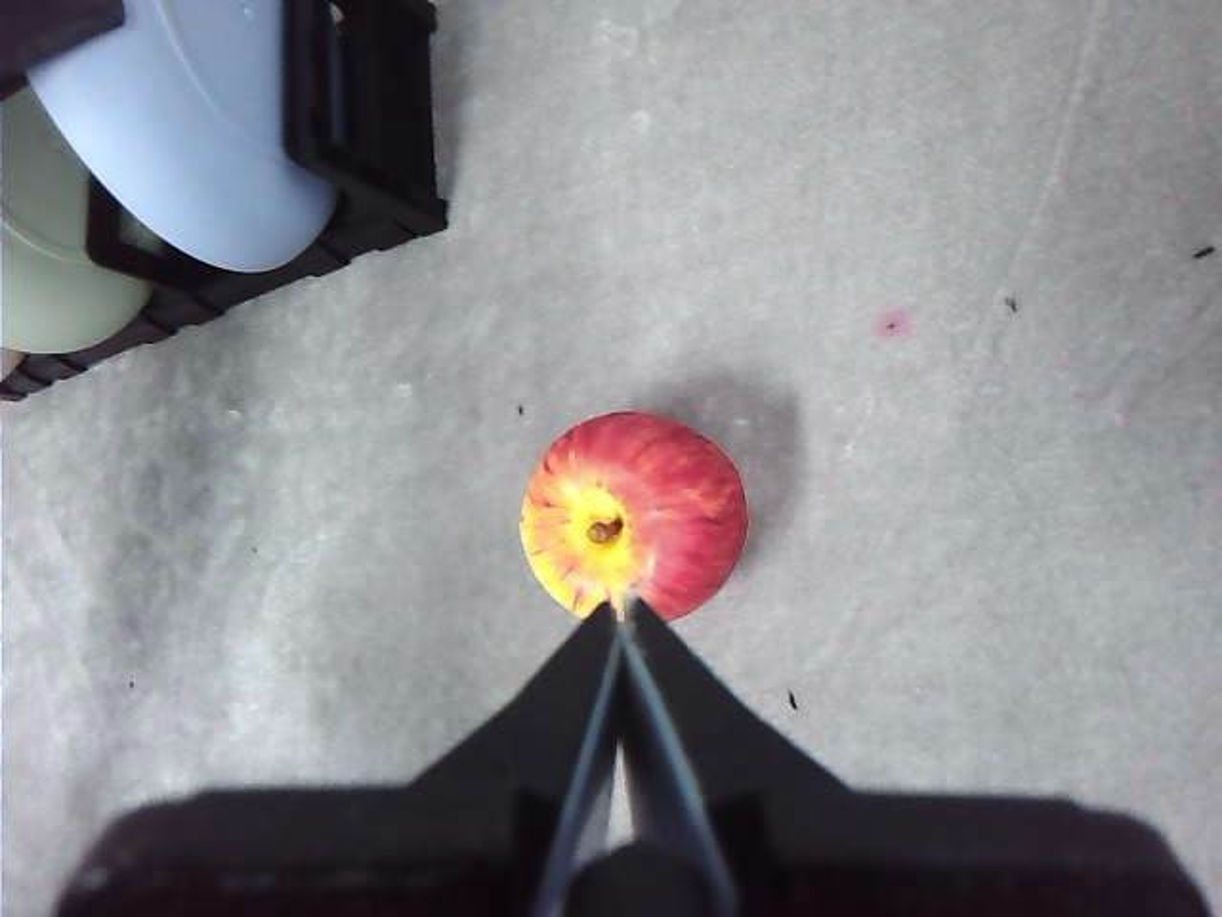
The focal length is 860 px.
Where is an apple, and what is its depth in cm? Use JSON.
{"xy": [634, 507], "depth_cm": 26.8}
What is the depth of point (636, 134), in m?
0.363
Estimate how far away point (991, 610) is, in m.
0.270
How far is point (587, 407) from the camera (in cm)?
35.8
